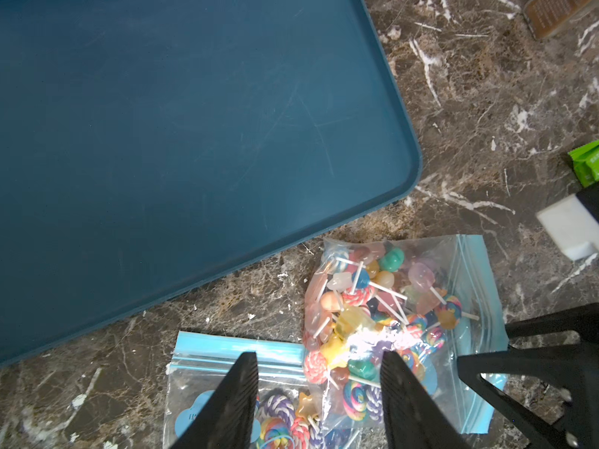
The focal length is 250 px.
depth from camera for the candies at 370,302
(A) 28 centimeters
(B) 19 centimeters
(C) 13 centimeters
(D) 40 centimeters
-> B
Which of point 220,133 and point 587,75 is at the front, depth-wise?
(A) point 220,133
(B) point 587,75
-> A
How far off is point 157,379 from whoever took this picture?
(A) 20 centimeters
(B) 39 centimeters
-> A
What distance is point 98,257 from the camera at?
(A) 28 centimeters
(B) 20 centimeters
-> B
Say how far the candies at 370,302 is from point 168,14.
(A) 28 centimeters
(B) 14 centimeters
-> A
Measure point 98,257 to point 157,379, straight line.
(A) 16 centimeters
(B) 10 centimeters
(C) 6 centimeters
-> B
Please report the distance between the lens and point 168,14.
(A) 57 centimeters
(B) 22 centimeters
(C) 92 centimeters
(D) 35 centimeters
-> B
Can you tell if point 114,199 is more than 40 centimeters away from the camera?
(A) No
(B) Yes
-> A
